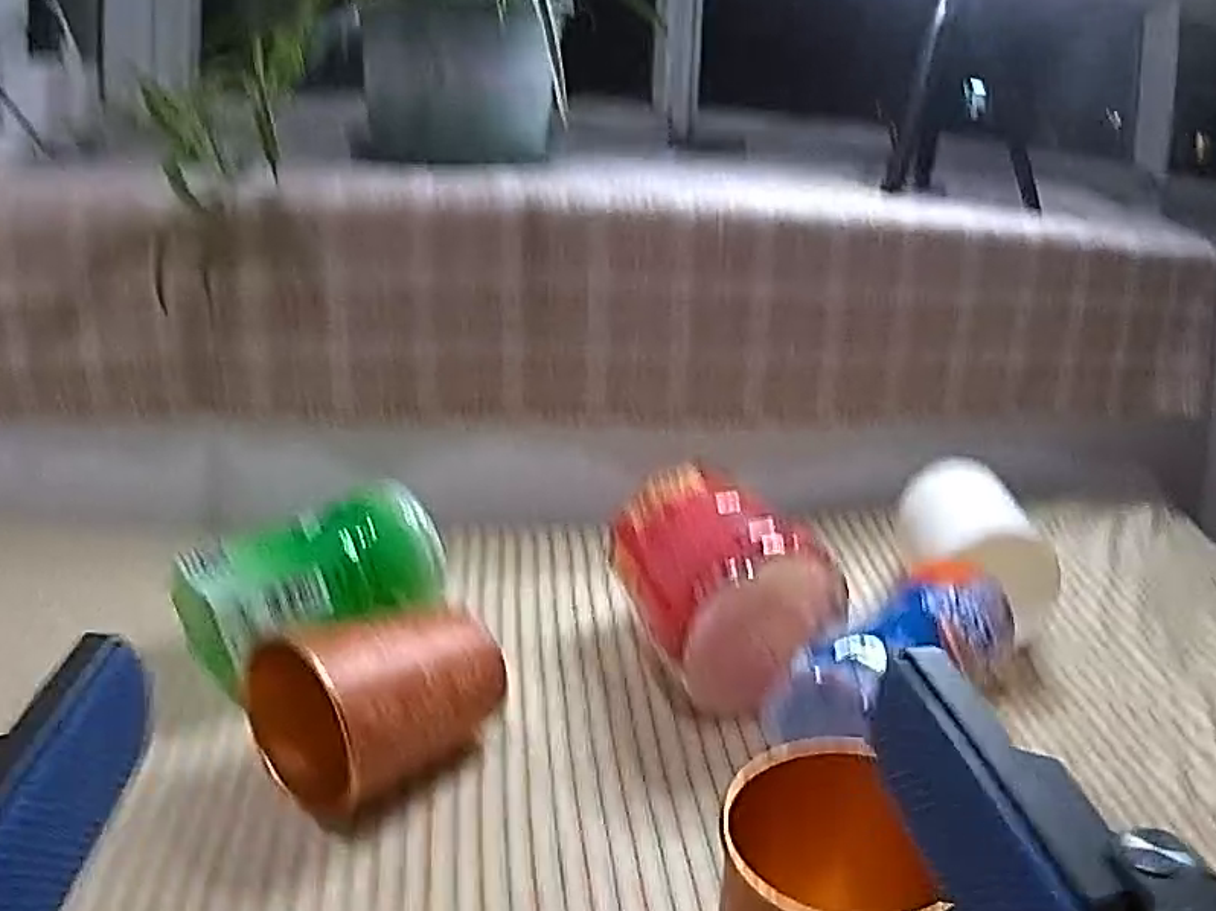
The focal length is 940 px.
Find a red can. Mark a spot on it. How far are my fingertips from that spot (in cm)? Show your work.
Where the fingertips would meet: at (500, 638), depth ≈ 13.1 cm
Red can: at (729, 587), depth ≈ 36.0 cm
Forward = object depth - fingertip depth = 36.0 - 13.1 = 22.9 cm
Right of the fingertips ≈ 9.0 cm
Down from the fingertips ≈ 4.2 cm
Straight-line distance = sqrt(forward^2 + right^2 + down^2) = sqrt(22.9^2 + 9.0^2 + 4.2^2) = 25.0 cm
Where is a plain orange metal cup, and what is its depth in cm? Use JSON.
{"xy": [822, 841], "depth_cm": 25.0}
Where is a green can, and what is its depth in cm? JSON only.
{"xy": [374, 553], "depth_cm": 41.5}
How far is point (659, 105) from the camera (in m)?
1.251
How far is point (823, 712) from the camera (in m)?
0.320
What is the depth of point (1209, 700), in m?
0.357
